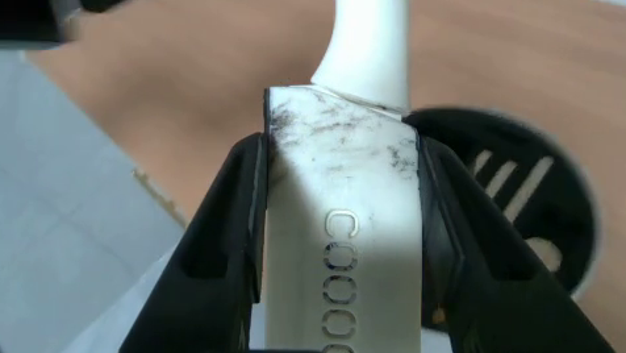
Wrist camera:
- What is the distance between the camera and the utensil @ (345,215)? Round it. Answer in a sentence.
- The distance from the camera to the utensil @ (345,215) comes out to 0.13 metres.
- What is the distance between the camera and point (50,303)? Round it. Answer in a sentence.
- The distance from the camera to point (50,303) comes out to 1.21 metres.
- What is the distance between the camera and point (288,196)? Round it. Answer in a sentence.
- The distance from the camera to point (288,196) comes out to 0.13 metres.
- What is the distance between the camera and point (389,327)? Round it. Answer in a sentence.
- The distance from the camera to point (389,327) comes out to 0.13 metres.
